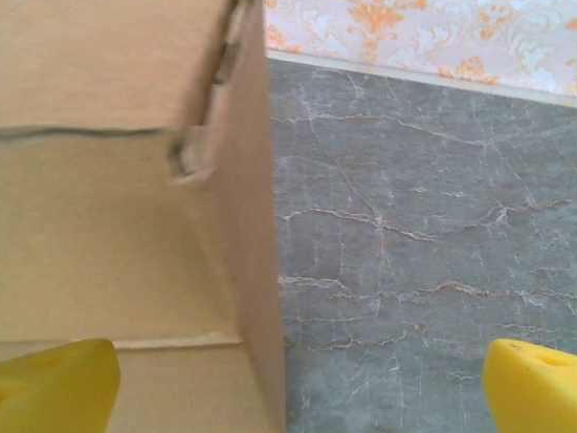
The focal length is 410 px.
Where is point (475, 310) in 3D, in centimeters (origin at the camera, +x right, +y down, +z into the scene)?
(9.2, 4.6, 19.9)

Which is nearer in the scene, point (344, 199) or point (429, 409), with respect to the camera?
point (429, 409)

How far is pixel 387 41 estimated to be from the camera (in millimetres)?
276

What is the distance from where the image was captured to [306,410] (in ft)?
0.603

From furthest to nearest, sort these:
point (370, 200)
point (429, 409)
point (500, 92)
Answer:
point (500, 92) > point (370, 200) > point (429, 409)

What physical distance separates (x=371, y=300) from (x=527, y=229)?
9.5cm

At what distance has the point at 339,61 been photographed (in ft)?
0.915

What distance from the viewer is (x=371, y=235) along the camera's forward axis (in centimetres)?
21.9

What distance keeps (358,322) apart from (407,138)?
0.378 feet

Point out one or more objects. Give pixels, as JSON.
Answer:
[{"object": "paper box", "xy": [86, 166]}]

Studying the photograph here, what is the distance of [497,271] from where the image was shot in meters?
0.207

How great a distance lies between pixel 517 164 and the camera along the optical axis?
0.234 m

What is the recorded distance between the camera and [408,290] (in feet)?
0.671

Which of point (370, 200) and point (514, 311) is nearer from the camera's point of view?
point (514, 311)

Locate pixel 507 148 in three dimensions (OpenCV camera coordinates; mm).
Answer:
(131, -41, 239)

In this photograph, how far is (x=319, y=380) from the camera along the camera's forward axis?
0.620 ft

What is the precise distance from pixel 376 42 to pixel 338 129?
0.079m

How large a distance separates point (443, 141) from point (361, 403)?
0.155 meters
